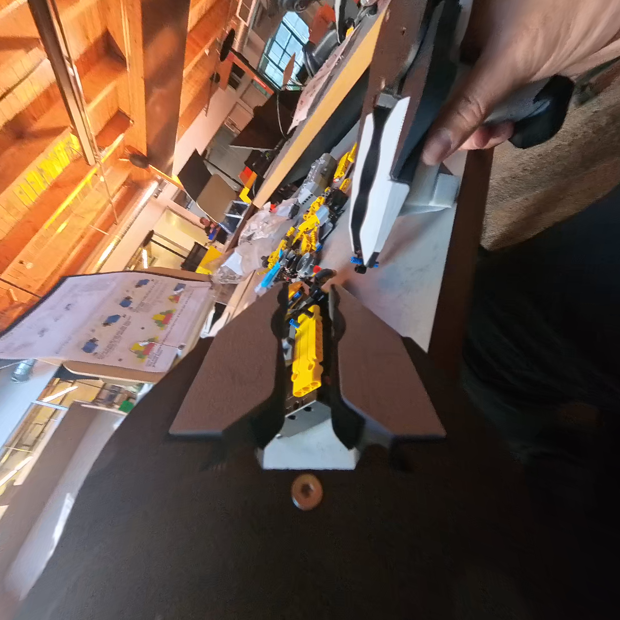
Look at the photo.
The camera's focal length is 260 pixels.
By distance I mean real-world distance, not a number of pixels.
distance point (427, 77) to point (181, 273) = 748 mm
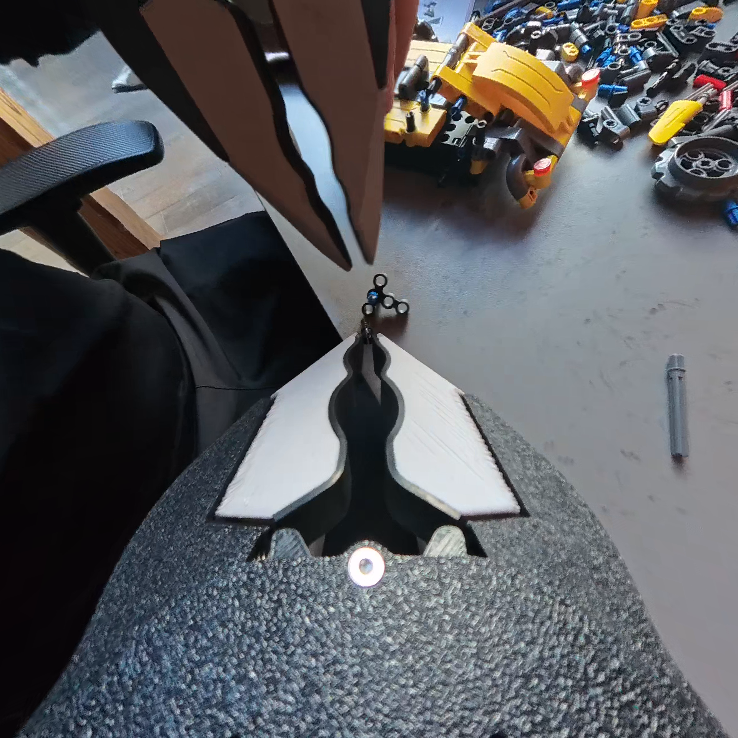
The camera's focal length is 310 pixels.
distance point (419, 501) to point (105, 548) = 237 mm
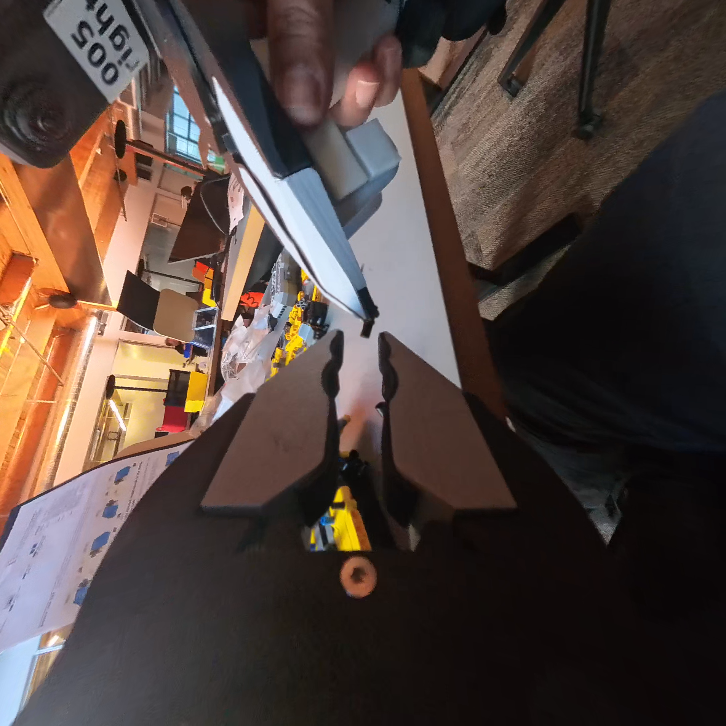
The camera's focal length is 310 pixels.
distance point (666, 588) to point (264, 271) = 823 mm
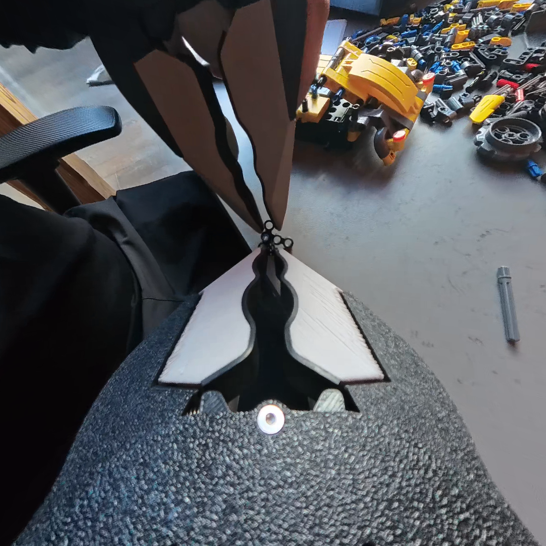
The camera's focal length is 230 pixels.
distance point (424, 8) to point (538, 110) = 220 mm
